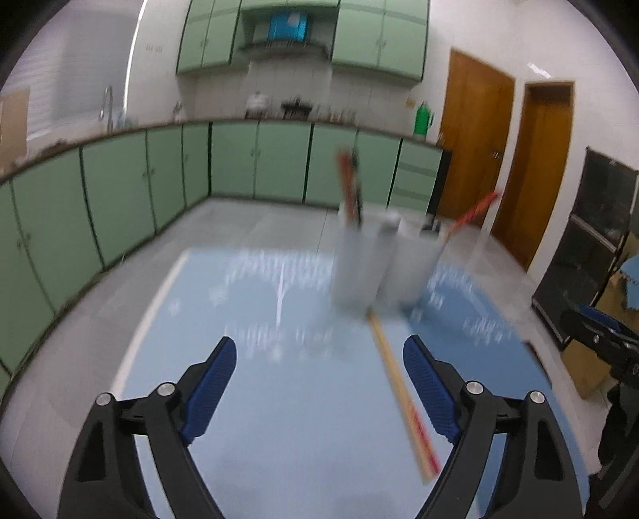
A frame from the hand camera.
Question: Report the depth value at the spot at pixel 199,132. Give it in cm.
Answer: It's roughly 164.8 centimetres from the lens.

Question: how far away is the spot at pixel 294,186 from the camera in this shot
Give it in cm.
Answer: Roughly 204.6 centimetres.

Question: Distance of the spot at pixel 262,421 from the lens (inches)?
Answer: 7.6 inches, roughly.

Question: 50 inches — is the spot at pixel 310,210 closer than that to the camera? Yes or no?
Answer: No

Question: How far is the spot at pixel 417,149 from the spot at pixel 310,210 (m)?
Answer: Somewhere around 1.070 metres.

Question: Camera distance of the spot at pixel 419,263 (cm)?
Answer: Roughly 30.9 centimetres.

